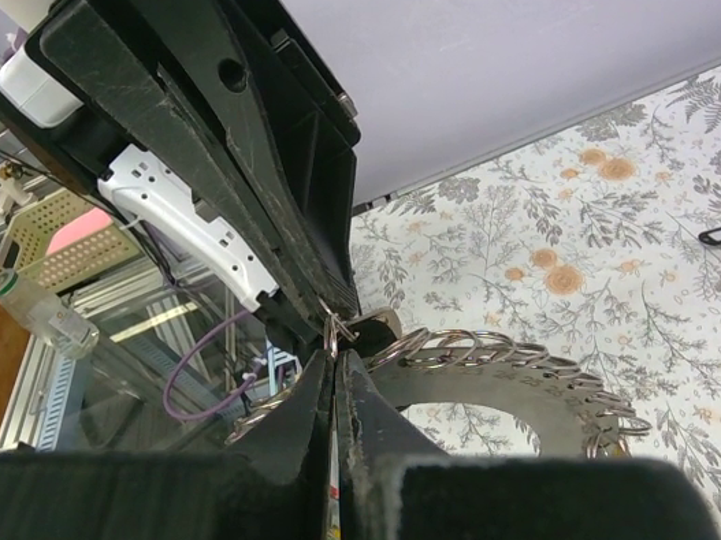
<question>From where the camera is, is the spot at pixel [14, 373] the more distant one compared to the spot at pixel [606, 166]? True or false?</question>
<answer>true</answer>
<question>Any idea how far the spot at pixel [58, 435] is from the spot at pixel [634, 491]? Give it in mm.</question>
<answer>858 millimetres</answer>
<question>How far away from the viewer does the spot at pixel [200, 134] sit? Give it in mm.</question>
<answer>165 millimetres</answer>
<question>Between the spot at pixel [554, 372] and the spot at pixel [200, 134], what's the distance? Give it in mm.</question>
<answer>129 millimetres</answer>
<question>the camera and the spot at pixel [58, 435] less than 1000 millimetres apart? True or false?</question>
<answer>true</answer>
